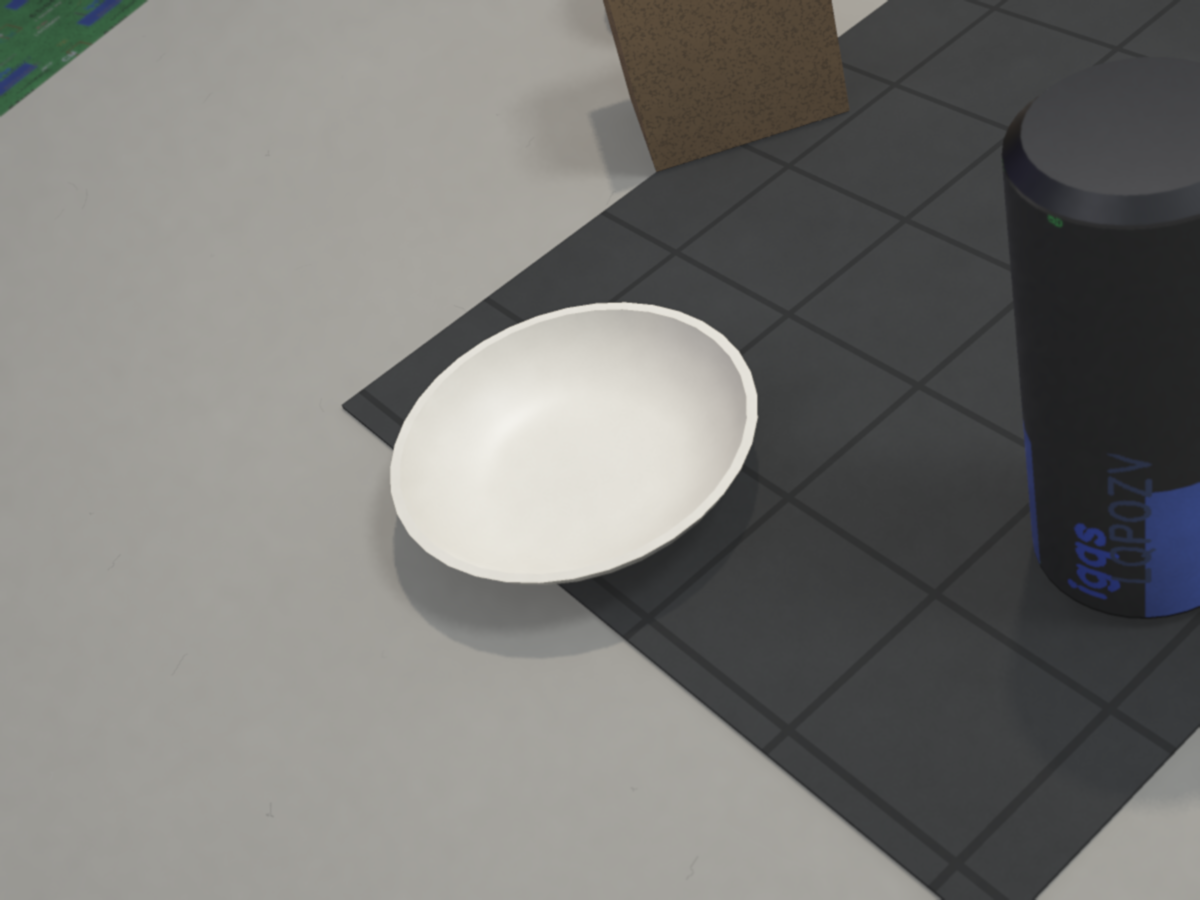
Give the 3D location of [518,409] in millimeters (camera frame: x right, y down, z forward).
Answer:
(-26, -13, 488)

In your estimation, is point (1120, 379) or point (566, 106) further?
point (566, 106)

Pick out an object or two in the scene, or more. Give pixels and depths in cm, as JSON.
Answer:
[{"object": "bowl", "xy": [574, 443], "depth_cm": 47.5}]

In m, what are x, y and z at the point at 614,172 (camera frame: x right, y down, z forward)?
(0.005, -0.103, 0.575)

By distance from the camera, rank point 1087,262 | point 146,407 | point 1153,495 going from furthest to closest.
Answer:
point 146,407, point 1153,495, point 1087,262

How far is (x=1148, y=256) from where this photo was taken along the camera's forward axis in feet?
0.98

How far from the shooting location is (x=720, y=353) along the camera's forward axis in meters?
0.46

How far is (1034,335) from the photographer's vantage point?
13.22 inches

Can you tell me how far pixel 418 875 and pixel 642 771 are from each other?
6.2cm

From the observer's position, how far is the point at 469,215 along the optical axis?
1.902 ft

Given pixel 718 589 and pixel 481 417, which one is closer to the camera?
pixel 718 589

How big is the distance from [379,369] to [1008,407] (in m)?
0.21

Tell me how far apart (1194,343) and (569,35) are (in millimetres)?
389

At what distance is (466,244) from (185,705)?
0.20 meters

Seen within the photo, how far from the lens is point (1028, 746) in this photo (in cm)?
37.2

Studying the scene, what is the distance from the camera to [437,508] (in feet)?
1.50

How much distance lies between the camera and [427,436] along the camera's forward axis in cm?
47.4

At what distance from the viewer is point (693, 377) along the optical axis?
471 millimetres
